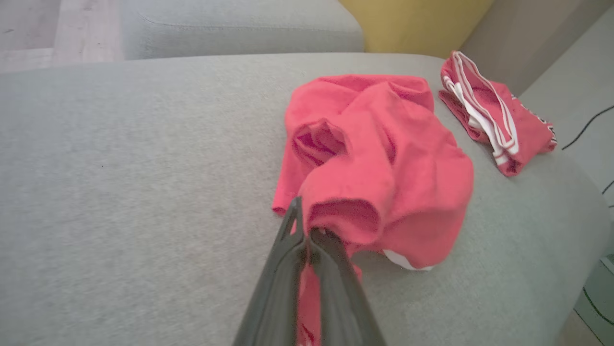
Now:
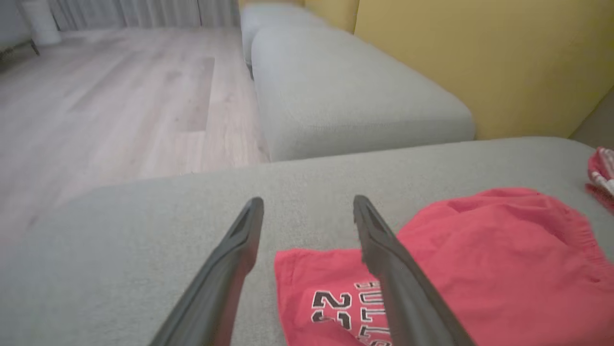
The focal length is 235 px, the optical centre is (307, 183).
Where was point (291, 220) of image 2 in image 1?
[66, 123]
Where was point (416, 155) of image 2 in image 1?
[275, 56]
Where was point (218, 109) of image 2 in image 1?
[72, 19]
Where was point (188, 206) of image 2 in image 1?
out of view
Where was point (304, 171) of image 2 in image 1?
[114, 67]
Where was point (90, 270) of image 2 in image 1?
out of view
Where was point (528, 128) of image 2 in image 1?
[410, 47]
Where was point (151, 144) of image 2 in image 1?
out of view
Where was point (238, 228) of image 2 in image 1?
on the gripper
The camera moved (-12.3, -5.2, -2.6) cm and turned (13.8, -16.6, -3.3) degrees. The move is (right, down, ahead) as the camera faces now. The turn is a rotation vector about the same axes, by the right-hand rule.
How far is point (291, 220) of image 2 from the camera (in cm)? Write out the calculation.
Same point in image 1: (66, 123)
Lens distortion: too large to triangulate
Estimated depth: about 27.7 cm
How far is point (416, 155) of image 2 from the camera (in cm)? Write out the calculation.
Same point in image 1: (275, 56)
Lens distortion: small
Corrected for the turn = (275, 56) rotated by (-13.8, 16.6, 3.3) degrees = (349, 122)
Disparity in x = 349 - 416 = -67 px
Pixels from centre = 349 - 307 = 42 px
Depth = (focal length * move right - pixels from centre * move ahead) / disparity = (235 * (-12.3) - 42 * (-2.6)) / (-67) = (-2890.5 - (-109.2)) / (-67) = -2781.3 / (-67) = 41.5 cm
